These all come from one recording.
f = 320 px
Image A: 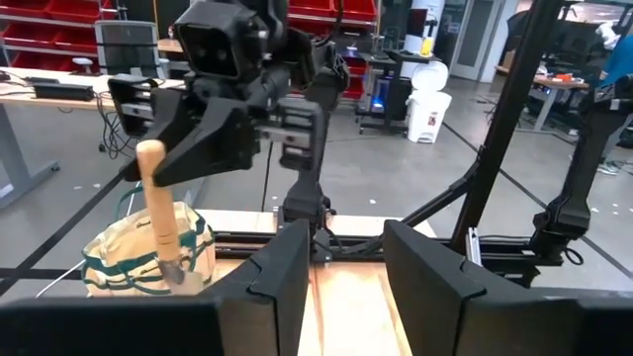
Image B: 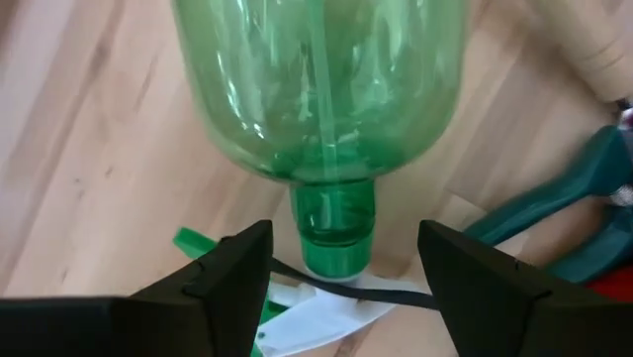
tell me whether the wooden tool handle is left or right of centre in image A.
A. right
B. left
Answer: B.
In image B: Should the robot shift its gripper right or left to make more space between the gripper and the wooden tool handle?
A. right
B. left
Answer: B.
